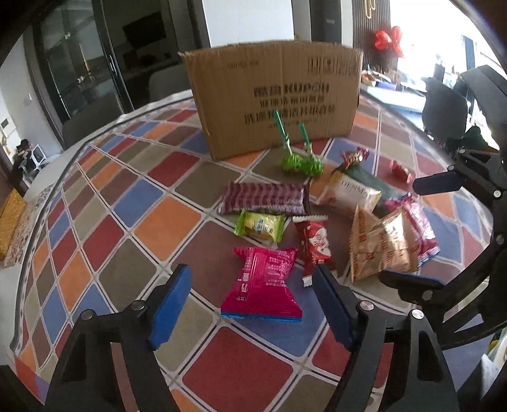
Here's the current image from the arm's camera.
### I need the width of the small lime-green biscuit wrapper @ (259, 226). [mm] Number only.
25

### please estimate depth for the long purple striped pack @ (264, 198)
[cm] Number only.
20.2

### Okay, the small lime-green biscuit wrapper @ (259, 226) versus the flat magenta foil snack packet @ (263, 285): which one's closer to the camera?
flat magenta foil snack packet

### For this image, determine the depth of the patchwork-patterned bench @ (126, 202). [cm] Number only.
23.7

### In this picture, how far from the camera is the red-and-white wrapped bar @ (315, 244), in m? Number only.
0.151

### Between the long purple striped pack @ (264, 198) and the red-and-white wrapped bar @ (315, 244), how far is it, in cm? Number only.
7.5

